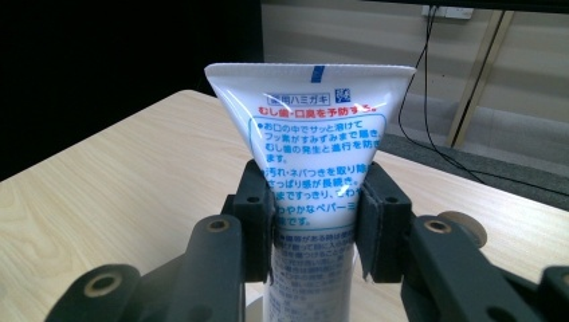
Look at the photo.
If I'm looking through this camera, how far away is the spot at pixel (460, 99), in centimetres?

approximately 127.5 cm

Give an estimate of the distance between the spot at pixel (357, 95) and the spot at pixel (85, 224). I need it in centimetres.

approximately 38.0 cm

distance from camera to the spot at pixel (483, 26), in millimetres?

approximately 1073 mm

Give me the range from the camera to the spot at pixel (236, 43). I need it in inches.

approximately 47.8 in

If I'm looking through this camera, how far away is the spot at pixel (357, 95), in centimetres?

approximately 8.8 cm

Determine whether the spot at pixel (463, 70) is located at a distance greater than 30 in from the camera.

yes

